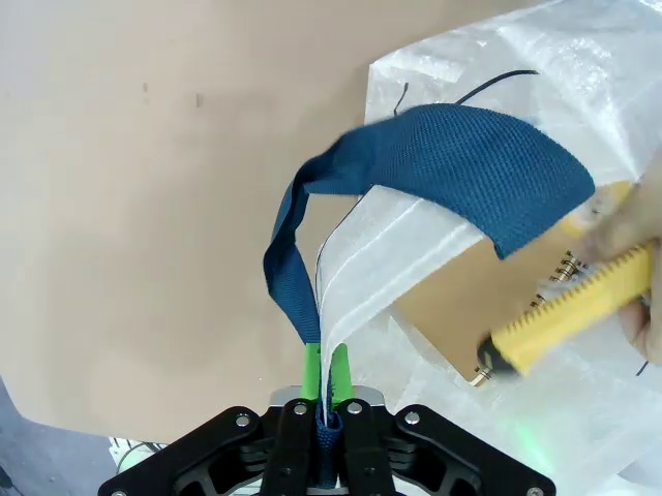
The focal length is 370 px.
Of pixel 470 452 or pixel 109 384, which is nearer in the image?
pixel 470 452

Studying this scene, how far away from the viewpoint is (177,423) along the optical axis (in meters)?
0.417

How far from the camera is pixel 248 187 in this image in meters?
0.348

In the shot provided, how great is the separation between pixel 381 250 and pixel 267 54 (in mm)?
290

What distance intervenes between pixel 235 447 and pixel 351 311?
2.06 inches

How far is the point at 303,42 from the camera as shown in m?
0.310

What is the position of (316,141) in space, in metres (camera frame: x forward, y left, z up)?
(0.342, 0.021, 0.121)

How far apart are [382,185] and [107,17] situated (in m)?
0.373

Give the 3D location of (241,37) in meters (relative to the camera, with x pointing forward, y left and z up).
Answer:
(0.300, 0.092, 0.218)

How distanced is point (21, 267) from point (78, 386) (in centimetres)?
16.8

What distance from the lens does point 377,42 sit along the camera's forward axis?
316 millimetres

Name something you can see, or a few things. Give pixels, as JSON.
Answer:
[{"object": "tan spiral notebook", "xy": [486, 300]}]

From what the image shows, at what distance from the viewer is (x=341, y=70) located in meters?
0.323

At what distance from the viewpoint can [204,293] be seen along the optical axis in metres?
0.373

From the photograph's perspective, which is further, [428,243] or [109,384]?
[109,384]

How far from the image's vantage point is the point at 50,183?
310 mm

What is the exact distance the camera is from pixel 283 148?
0.340 m

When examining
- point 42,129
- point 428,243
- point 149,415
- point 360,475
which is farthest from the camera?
point 149,415
